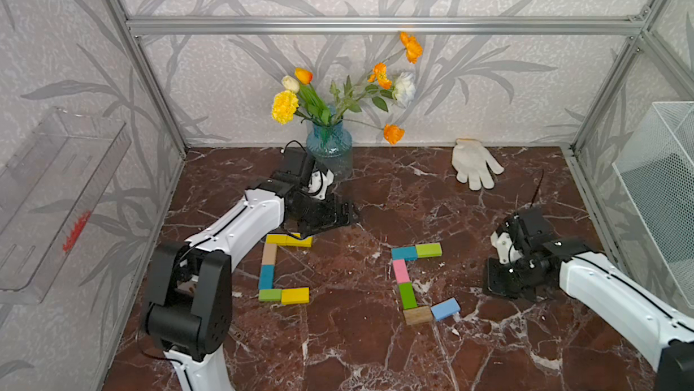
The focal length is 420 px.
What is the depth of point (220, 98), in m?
1.140
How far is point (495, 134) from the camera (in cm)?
126.3
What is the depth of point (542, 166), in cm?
119.6
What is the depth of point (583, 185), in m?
1.184
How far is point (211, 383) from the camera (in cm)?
58.0
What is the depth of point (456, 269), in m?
0.979
